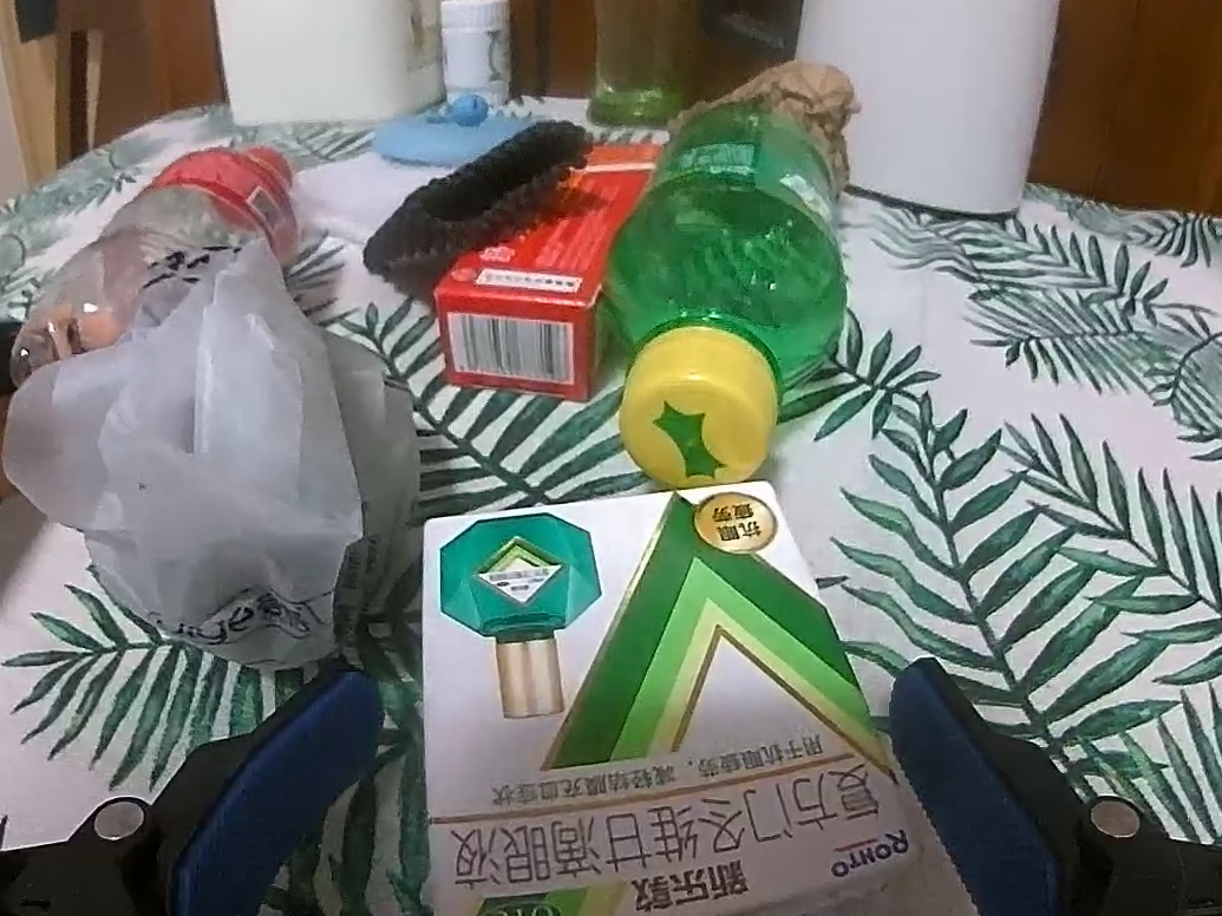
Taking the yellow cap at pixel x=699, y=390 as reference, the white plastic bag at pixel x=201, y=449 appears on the left side in the photo.
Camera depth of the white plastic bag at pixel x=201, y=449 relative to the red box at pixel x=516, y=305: closer.
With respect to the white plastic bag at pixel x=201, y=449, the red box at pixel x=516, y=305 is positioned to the right in the frame.
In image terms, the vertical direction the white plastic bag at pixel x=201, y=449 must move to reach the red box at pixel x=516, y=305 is up.
